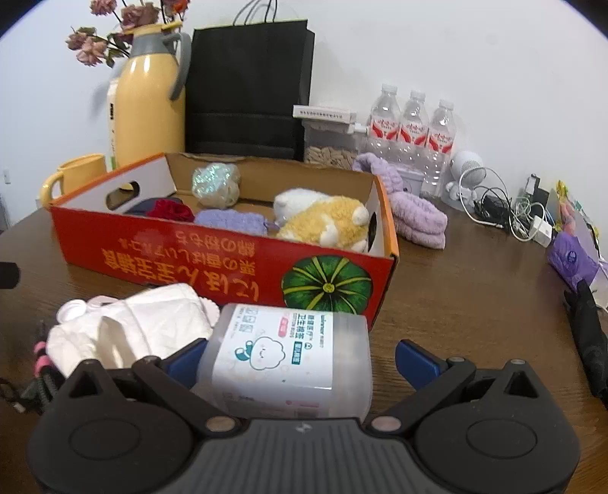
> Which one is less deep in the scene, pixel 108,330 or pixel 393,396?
Looks like pixel 108,330.
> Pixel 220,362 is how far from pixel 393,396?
It's about 11.9 cm.
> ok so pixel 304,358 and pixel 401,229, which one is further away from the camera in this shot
Probably pixel 401,229.
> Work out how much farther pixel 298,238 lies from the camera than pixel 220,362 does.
The gap is 13.5 cm.
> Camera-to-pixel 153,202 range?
Looks like 31.3 cm.
